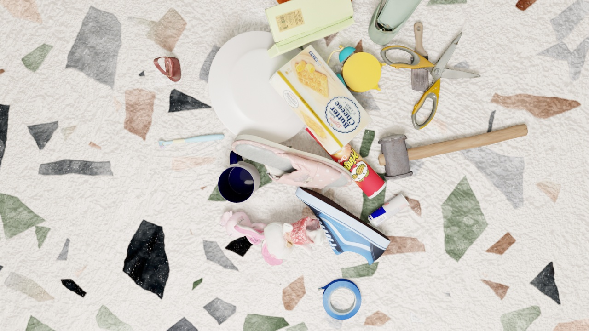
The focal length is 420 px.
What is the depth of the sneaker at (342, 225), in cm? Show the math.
Edge pixels: (295, 193), (384, 251)
True size across the line of sight ≈ 23.8 cm
Apparent size = sqrt((384 - 295)^2 + (251 - 193)^2) = 106 px
Distance = focal length * true size / apparent size = 420 * 23.8 / 106 = 94.3 cm
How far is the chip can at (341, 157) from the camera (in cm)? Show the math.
Edge pixels: (307, 127), (374, 196)
True size across the line of sight ≈ 21.4 cm
Apparent size = sqrt((374 - 307)^2 + (196 - 127)^2) = 96 px
Distance = focal length * true size / apparent size = 420 * 21.4 / 96 = 93.6 cm
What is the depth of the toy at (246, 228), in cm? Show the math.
Edge pixels: (220, 221), (264, 237)
True size across the line of sight ≈ 10.9 cm
Apparent size = sqrt((264 - 220)^2 + (237 - 221)^2) = 47 px
Distance = focal length * true size / apparent size = 420 * 10.9 / 47 = 97.4 cm
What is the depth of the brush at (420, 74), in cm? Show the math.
Edge pixels: (420, 21), (420, 91)
True size across the line of sight ≈ 15.3 cm
Apparent size = 91 - 21 = 70 px
Distance = focal length * true size / apparent size = 420 * 15.3 / 70 = 91.8 cm
